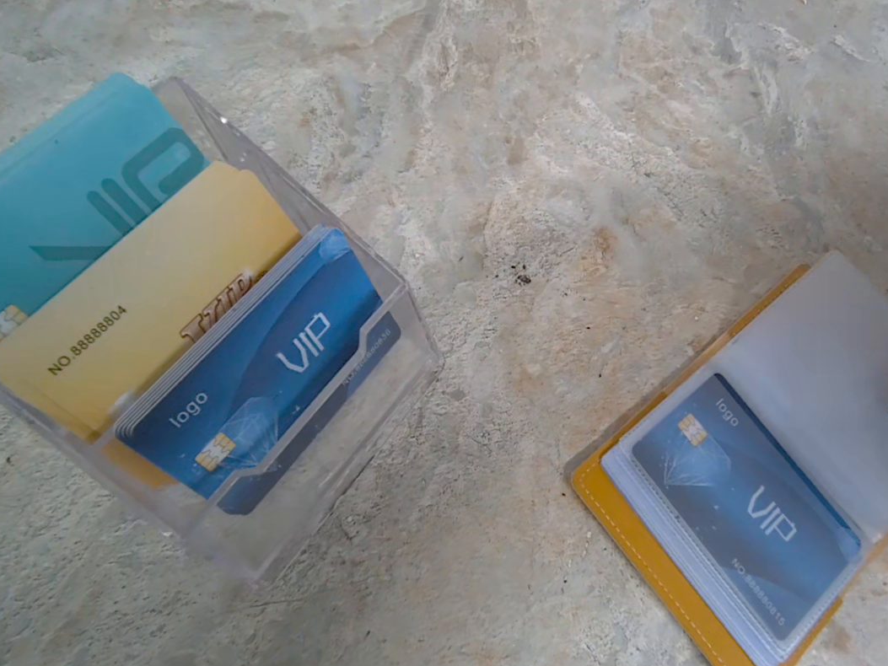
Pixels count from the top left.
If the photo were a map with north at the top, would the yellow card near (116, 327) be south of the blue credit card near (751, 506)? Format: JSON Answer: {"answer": "no"}
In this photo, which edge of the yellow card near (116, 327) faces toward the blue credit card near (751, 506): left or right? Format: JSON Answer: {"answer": "right"}
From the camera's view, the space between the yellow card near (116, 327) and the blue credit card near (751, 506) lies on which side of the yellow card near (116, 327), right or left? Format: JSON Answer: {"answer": "right"}
